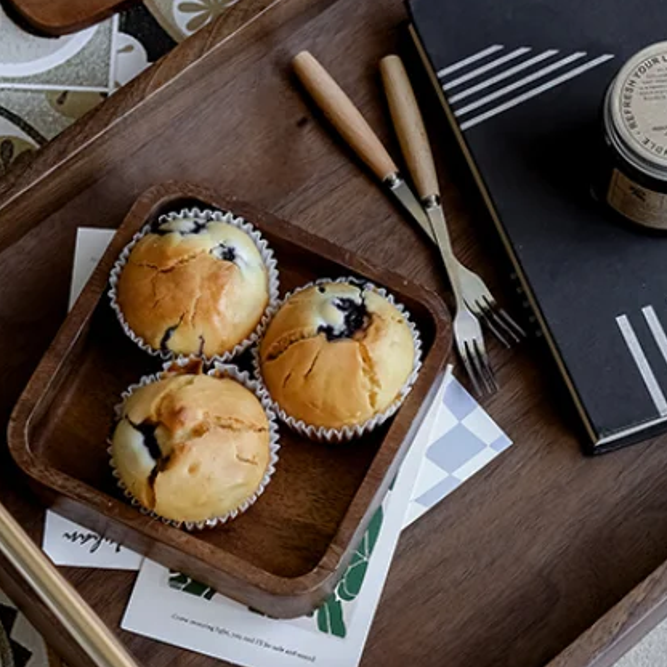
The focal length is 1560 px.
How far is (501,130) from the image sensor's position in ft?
2.97

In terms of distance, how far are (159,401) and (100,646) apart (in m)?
0.13

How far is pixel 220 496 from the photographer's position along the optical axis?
0.79 metres

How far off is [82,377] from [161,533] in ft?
0.37

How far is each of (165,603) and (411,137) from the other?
301 millimetres

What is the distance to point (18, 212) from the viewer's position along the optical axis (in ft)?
2.88

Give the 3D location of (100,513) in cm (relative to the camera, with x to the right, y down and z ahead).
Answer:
(-12, 9, 80)

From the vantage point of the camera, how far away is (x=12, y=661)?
35.1 inches

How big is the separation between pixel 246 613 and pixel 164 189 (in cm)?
23

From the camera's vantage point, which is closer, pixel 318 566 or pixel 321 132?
pixel 318 566

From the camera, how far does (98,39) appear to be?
1000 millimetres

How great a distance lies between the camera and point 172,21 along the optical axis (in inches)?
39.6

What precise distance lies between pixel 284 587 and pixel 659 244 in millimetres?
294

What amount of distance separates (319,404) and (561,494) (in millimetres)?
155

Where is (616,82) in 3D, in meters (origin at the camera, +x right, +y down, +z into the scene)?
(0.15, -0.13, 0.83)

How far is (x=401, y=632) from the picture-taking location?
2.75 ft

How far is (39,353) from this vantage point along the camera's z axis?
882mm

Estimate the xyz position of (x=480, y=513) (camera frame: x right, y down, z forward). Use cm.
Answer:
(8, 10, 86)

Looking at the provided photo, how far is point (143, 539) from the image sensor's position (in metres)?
0.81
